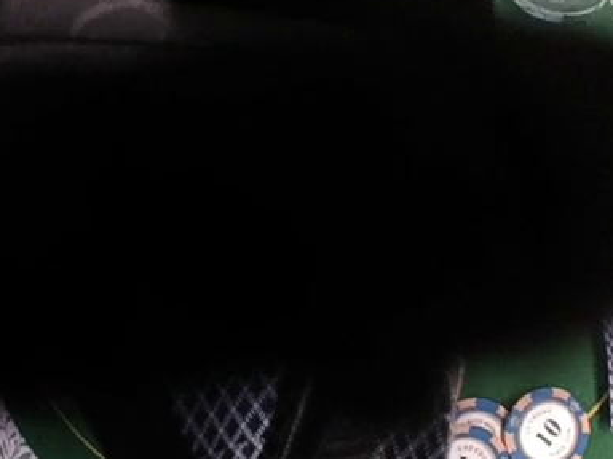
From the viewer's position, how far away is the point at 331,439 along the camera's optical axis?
0.221 feet

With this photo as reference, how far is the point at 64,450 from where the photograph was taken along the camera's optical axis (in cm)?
27.7

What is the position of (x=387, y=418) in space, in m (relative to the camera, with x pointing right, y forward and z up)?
(0.011, 0.068, -0.025)

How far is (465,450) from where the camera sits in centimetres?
20.9

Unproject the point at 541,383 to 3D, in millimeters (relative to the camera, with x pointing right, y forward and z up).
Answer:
(104, 218, -67)

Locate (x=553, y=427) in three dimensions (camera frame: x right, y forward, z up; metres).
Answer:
(0.107, 0.207, -0.084)

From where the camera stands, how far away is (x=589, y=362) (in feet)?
0.701

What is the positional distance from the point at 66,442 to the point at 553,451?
258 mm

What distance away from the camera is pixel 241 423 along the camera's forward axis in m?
0.070

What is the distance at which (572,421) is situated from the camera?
207mm

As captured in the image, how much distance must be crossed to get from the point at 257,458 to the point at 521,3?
262 mm

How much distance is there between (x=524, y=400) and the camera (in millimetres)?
213

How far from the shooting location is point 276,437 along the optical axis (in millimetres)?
69

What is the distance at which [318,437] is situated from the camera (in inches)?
2.67
